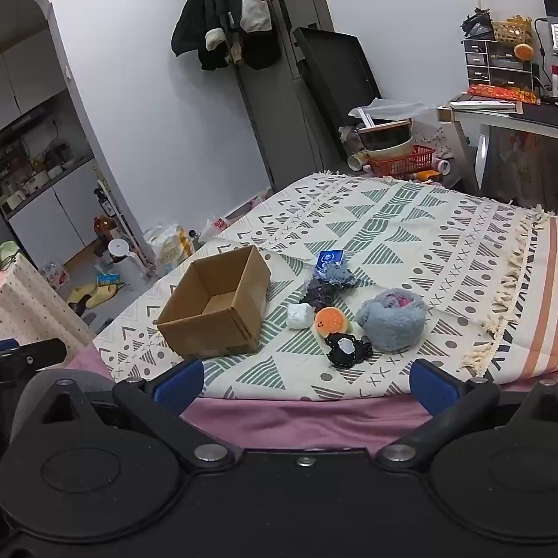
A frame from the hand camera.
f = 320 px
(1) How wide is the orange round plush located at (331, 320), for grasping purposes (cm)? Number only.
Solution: 4.7
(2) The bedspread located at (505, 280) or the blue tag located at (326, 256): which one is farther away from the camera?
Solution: blue tag
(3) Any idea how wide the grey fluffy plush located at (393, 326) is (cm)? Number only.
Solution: 9.5
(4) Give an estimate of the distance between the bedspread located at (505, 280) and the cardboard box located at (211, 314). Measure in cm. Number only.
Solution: 49.5
